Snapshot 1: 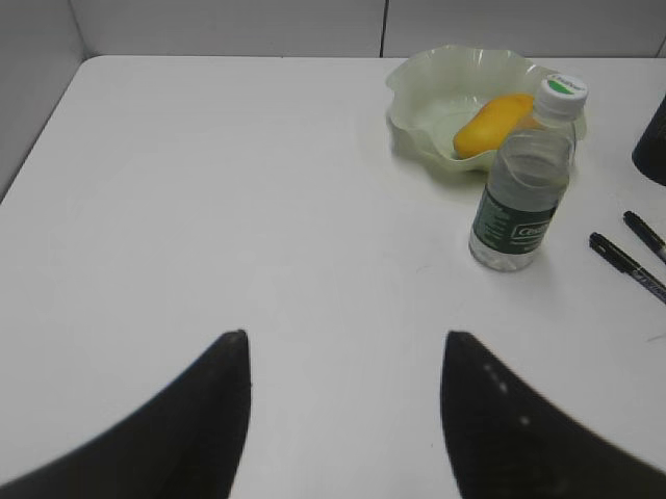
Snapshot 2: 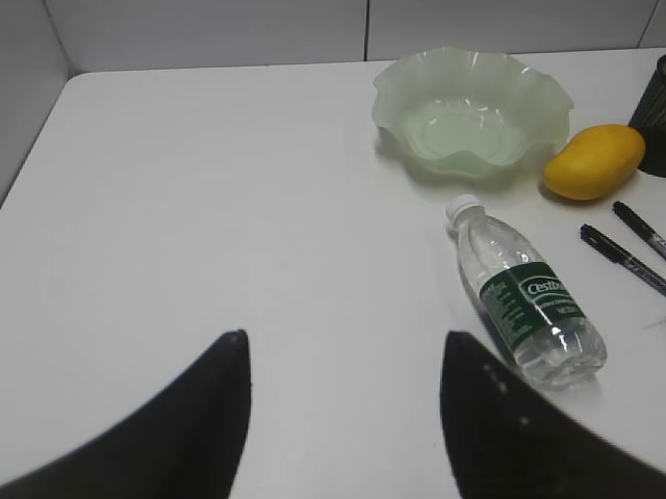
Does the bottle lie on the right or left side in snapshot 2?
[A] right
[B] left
A
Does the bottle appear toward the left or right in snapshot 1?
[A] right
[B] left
A
